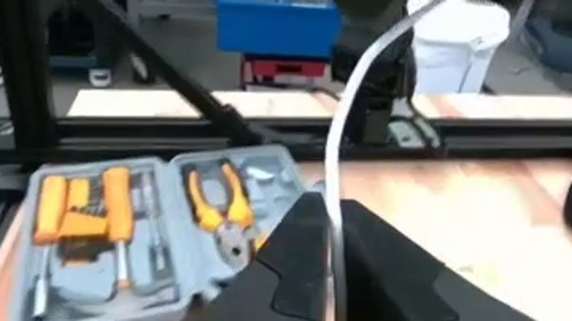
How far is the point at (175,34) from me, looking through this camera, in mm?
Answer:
About 2791 millimeters
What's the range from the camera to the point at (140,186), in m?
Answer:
About 0.486 meters
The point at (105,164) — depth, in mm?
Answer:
About 509 millimeters
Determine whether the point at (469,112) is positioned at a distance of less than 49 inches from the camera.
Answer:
Yep
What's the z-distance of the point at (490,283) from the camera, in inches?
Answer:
About 17.4 inches
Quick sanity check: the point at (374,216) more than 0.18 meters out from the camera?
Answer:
Nope
